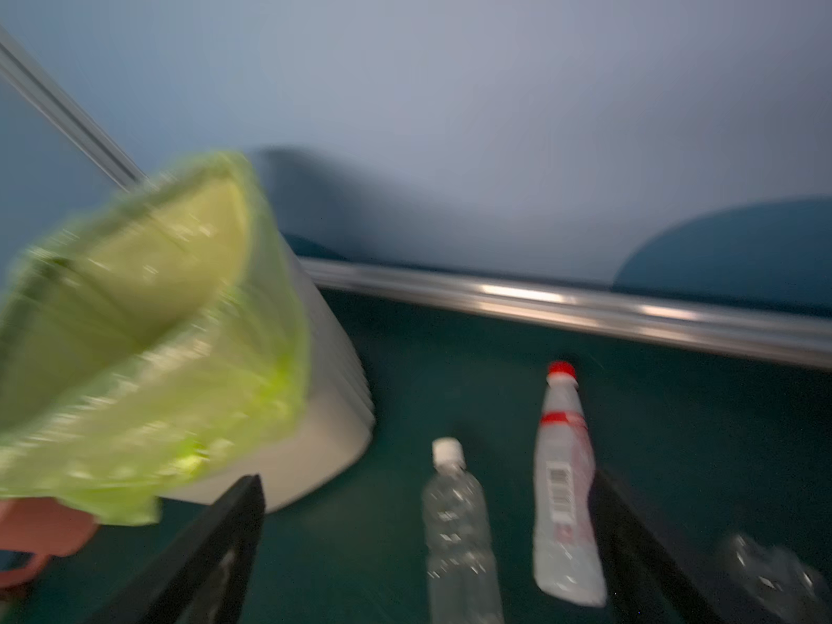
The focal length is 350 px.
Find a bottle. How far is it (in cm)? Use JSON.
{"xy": [465, 602], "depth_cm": 29.7}
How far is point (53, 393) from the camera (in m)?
0.29
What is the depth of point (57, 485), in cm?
21.9
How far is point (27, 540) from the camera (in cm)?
45.4
